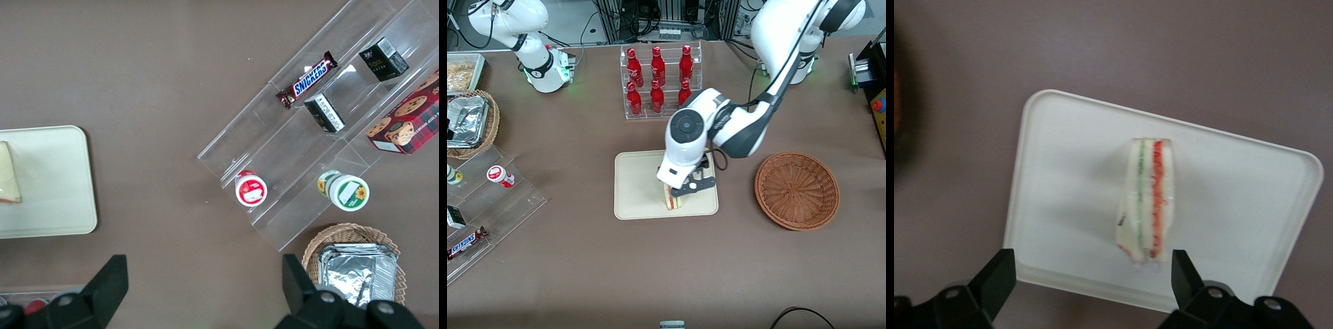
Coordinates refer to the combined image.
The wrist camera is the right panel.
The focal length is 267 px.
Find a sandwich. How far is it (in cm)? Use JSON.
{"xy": [1146, 198], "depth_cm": 24.6}
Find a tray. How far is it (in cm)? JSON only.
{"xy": [1066, 206], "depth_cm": 35.6}
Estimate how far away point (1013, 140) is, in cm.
33.9
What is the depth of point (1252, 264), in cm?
36.7
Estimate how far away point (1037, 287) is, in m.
0.387
